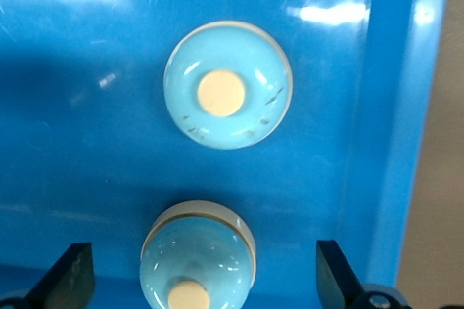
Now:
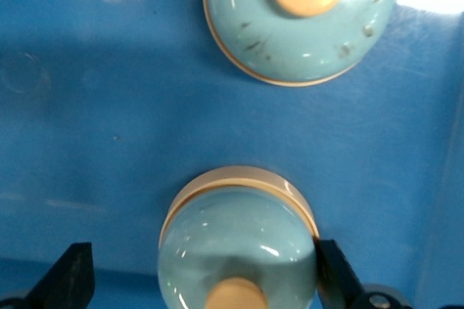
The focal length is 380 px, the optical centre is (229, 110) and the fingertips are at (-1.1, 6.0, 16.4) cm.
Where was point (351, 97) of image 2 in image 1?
[272, 152]
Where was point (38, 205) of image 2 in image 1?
[44, 223]
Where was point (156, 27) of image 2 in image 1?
[135, 105]
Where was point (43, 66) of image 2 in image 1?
[55, 131]
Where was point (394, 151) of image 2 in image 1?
[306, 189]
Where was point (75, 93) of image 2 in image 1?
[77, 149]
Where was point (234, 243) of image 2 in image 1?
[191, 256]
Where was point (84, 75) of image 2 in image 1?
[84, 137]
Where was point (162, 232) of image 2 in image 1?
[144, 247]
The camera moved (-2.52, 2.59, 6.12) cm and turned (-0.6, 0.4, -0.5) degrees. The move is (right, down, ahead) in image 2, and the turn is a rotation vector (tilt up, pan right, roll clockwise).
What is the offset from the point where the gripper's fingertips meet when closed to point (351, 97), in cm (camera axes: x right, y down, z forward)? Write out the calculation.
Same point in image 1: (272, 152)
Lens distortion: small
Without the rotation = (272, 152) rotated by (0.6, -0.4, 0.5) degrees = (269, 148)
Disparity in x = 269 - 351 = -82 px
Pixels from centre = 269 - 229 = 40 px
Depth = (focal length × move right - pixels from centre × move ahead) / disparity = (380 × (-2.52) - 40 × 6.12) / (-82) = (-957.6 - 244.8) / (-82) = -1202.4 / (-82) = 14.7 cm
Right of the camera = (x - centre x) × depth / focal length = (351 - 229) × 14.7 / 380 = 4.7 cm
Down from the camera = (y - centre y) × depth / focal length = (97 - 110) × 14.7 / 380 = -0.5 cm
Offset = (right, down, depth) - fingertips = (4.7, -0.5, 14.7) - (-1.1, 6.0, 16.4) = (5.8, -6.5, -1.7) cm
Would the fingertips close on that exact spot? no
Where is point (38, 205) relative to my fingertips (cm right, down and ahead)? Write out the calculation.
Same point in image 1: (44, 223)
Lens distortion: too large to triangulate
Depth by eye ≈ 16.3 cm
Right of the camera ≈ -8.3 cm
Down from the camera ≈ 4.2 cm
Offset = (right, down, depth) - fingertips = (-8.3, 4.2, 16.3) - (-1.1, 6.0, 16.4) = (-7.2, -1.8, -0.1) cm
Would the fingertips close on that exact spot? no
